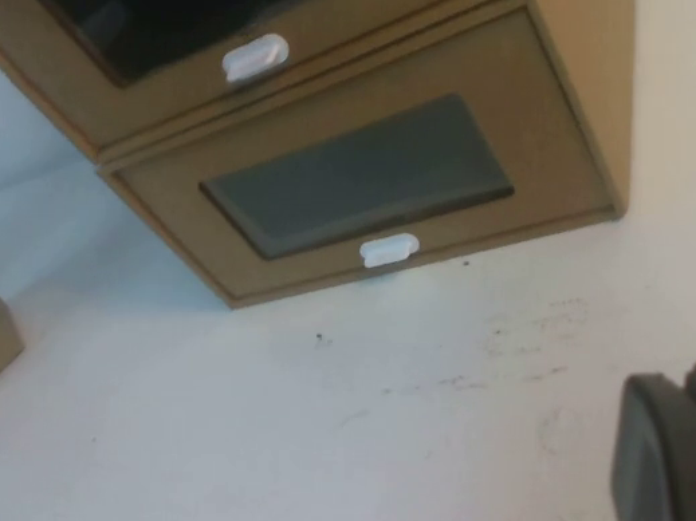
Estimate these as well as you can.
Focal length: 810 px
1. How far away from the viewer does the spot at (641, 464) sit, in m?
approximately 0.103 metres
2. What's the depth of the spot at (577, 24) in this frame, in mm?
approximately 407 millimetres
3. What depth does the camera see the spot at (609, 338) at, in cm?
approximately 38.9 centimetres
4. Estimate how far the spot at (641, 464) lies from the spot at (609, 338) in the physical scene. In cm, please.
approximately 29.9 centimetres
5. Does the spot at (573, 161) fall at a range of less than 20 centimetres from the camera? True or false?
false
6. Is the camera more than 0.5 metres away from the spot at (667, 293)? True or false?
false
